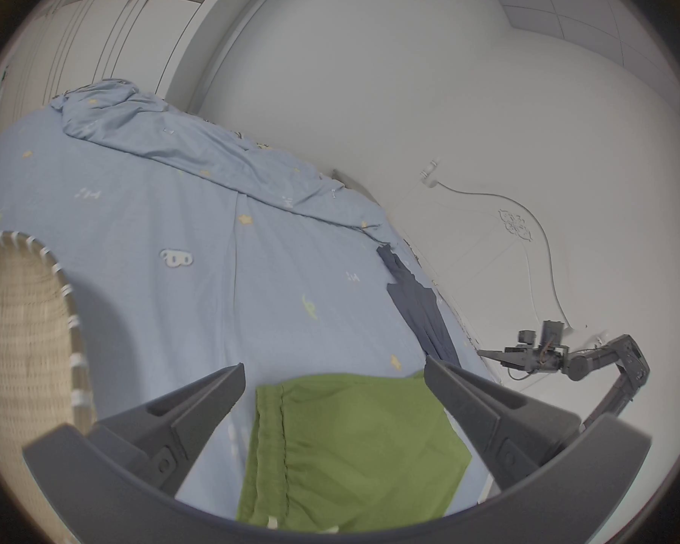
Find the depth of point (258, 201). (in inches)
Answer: approximately 19.0 inches
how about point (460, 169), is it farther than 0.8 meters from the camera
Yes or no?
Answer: yes
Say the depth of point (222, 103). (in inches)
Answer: approximately 35.5 inches
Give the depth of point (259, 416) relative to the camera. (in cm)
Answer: approximately 17.2 centimeters
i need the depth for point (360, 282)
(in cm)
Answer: approximately 54.0 centimeters
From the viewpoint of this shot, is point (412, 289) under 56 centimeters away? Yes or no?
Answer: no
